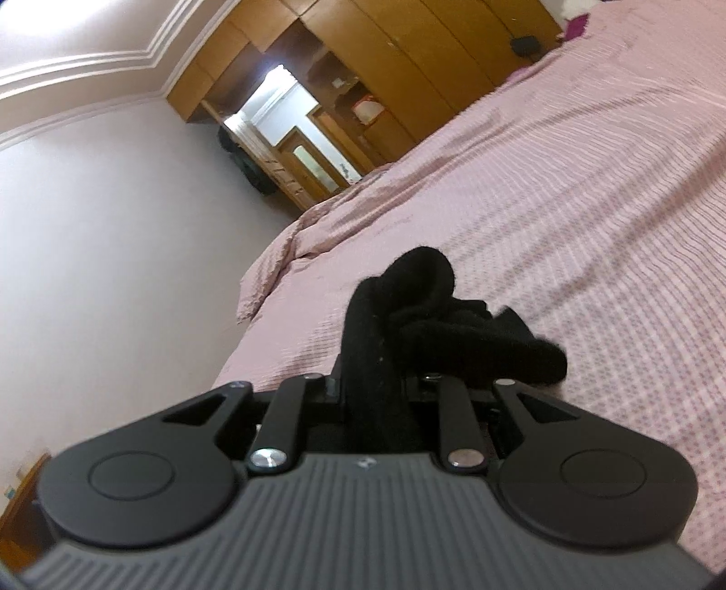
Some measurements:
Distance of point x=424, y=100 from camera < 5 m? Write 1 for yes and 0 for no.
1
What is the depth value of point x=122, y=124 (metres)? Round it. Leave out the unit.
2.1
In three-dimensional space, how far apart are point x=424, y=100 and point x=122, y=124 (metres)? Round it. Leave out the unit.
2.6
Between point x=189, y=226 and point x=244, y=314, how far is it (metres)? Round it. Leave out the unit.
1.5
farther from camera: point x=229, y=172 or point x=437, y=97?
point x=229, y=172
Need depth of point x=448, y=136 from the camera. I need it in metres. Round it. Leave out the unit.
0.9
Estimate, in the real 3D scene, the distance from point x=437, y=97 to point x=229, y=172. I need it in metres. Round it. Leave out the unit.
2.0
